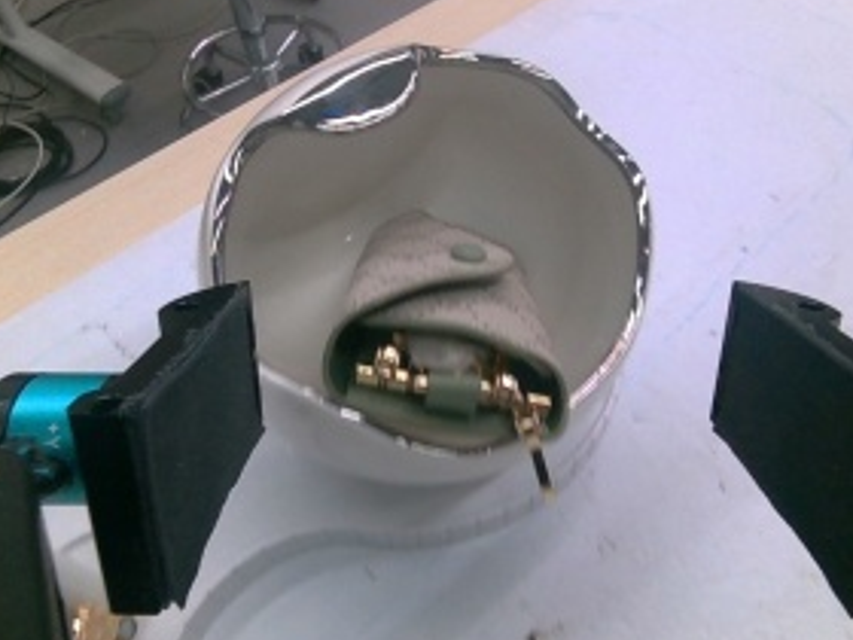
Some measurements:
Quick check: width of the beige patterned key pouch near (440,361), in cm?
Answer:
5.7 centimetres.
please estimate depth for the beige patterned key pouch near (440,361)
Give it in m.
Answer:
0.162 metres.
